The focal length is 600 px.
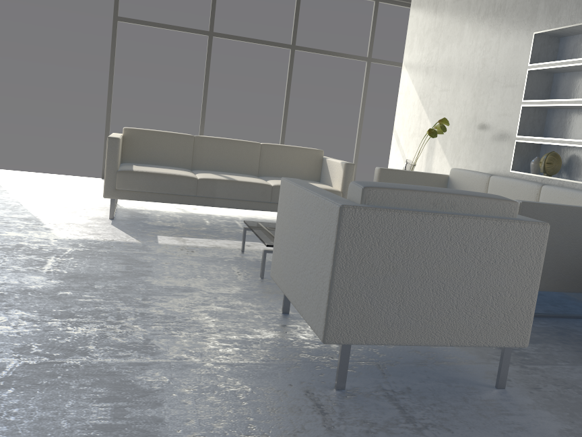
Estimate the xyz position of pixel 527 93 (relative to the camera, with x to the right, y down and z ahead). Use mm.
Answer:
(1684, -891, 4219)

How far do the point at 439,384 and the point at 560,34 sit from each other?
3075mm

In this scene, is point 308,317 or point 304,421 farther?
point 308,317

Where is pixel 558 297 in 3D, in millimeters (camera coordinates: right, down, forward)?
(1609, 473, 3554)

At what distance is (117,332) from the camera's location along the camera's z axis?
2.18 meters

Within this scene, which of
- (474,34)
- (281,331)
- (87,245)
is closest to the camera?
(281,331)

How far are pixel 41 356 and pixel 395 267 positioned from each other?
1149mm

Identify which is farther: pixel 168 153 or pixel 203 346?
pixel 168 153

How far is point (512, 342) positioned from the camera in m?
2.01

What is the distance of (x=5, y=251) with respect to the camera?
3.13 metres

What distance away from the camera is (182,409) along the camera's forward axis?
1660 millimetres

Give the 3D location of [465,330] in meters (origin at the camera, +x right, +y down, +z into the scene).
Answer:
(0.57, 0.37, 1.96)

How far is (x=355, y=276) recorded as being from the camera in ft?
5.99

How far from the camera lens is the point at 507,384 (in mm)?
2105

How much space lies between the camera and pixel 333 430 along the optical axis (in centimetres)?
163

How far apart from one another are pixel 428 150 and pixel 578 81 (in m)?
1.73

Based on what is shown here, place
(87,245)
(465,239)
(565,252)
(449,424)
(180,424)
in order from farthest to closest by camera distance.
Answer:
(87,245) → (565,252) → (465,239) → (449,424) → (180,424)

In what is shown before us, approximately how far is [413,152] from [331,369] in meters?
4.12

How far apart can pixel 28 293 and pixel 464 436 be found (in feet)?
5.94

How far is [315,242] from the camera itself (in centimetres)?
199

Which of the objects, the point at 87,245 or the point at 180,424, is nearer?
the point at 180,424

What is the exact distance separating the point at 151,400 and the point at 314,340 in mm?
802

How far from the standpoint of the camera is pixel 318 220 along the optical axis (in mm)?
1980
